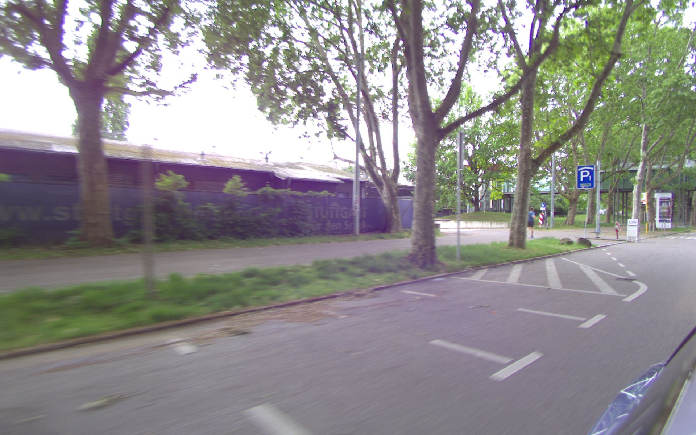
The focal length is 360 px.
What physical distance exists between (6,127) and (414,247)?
2052 cm

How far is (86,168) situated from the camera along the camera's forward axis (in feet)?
35.7

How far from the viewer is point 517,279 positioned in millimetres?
9195

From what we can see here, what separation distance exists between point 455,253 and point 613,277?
4.52 metres

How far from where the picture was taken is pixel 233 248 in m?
12.7

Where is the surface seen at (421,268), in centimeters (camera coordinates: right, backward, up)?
(219, -1018, -151)

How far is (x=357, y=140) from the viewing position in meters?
18.4

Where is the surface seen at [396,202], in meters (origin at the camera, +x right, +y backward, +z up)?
(3.00, -20.38, 0.60)

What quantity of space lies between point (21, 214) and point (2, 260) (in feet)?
8.79

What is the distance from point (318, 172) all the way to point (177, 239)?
12773 mm

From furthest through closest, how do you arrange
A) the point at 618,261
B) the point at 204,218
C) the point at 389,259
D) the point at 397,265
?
the point at 204,218 → the point at 618,261 → the point at 389,259 → the point at 397,265

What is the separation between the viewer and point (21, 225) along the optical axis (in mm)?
11116

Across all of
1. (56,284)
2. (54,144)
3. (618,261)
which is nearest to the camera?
(56,284)

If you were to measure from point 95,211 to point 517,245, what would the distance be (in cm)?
1540

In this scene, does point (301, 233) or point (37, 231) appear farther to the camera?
point (301, 233)

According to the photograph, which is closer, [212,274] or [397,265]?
[212,274]

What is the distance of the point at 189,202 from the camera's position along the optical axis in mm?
14313

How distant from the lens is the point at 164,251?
451 inches

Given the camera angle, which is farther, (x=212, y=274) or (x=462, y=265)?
(x=462, y=265)

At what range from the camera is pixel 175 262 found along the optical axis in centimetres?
971

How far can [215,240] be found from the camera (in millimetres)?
14300

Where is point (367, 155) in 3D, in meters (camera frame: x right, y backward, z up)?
(1.33, -19.90, 3.09)

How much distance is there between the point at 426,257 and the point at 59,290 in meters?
8.60
